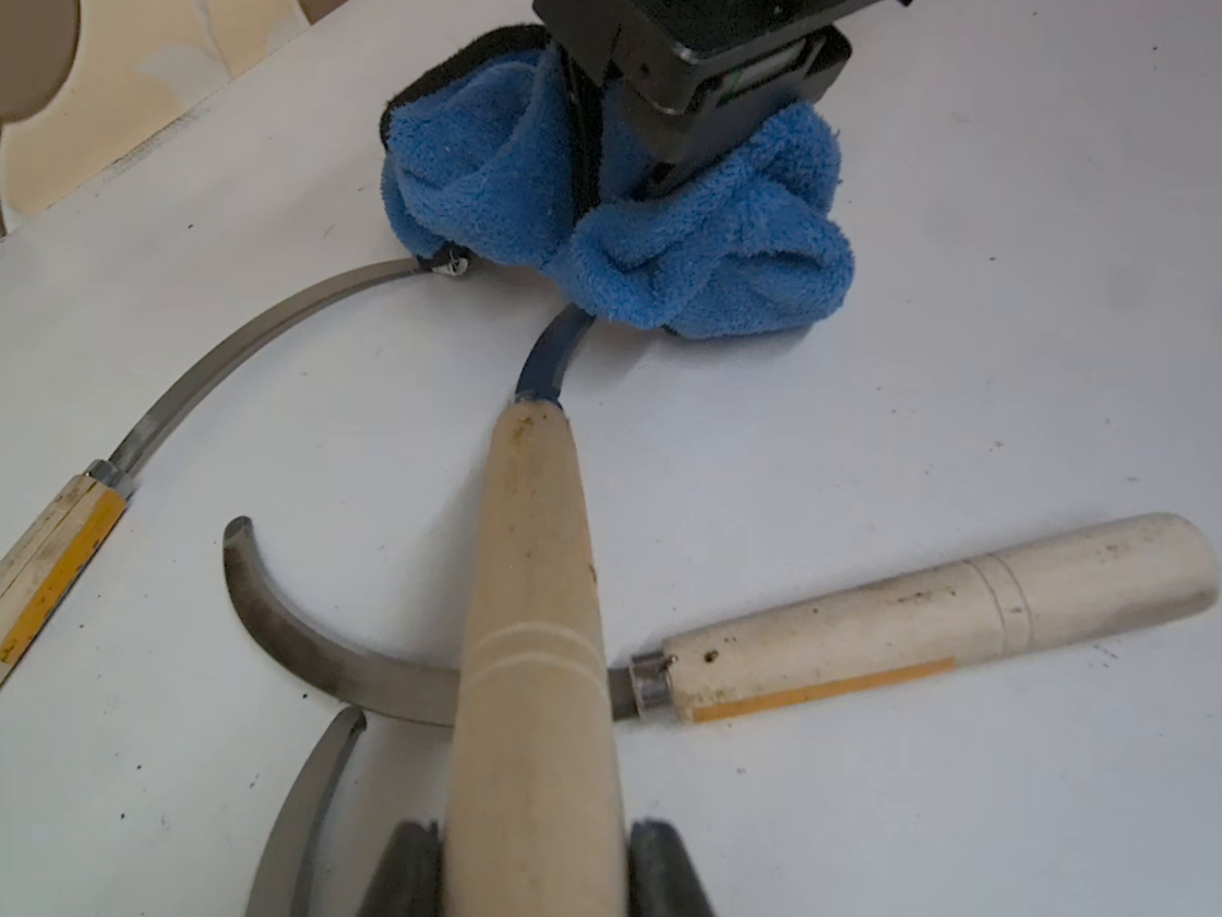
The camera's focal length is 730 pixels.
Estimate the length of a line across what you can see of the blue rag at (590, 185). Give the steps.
Actual size ≈ 16.2 cm
Edge pixels: (386, 140), (848, 243)
Apparent size = √((848 − 386)² + (243 − 140)²) = 473 px
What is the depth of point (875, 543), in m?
0.208
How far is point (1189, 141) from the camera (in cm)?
27.9
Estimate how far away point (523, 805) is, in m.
0.088
